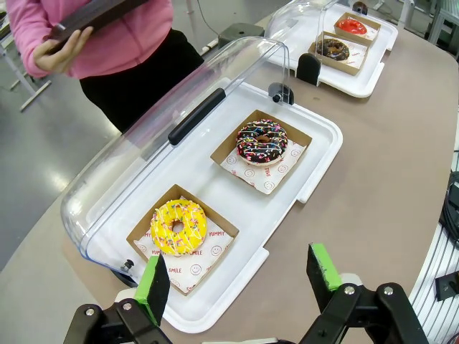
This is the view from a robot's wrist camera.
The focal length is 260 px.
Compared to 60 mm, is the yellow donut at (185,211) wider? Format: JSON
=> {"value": true}
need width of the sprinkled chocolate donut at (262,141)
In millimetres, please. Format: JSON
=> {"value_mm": 91}
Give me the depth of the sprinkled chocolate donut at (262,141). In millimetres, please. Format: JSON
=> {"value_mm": 456}
